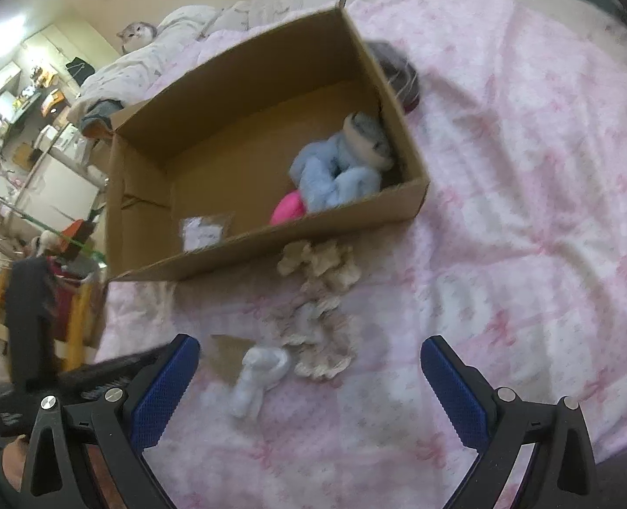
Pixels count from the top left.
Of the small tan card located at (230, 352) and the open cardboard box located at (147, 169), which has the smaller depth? the small tan card
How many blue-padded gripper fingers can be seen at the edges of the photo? There are two blue-padded gripper fingers.
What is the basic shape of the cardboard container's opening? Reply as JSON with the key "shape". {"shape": "rectangular"}
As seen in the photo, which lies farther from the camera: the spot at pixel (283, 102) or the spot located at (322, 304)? the spot at pixel (283, 102)
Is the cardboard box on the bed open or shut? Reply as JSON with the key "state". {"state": "open"}
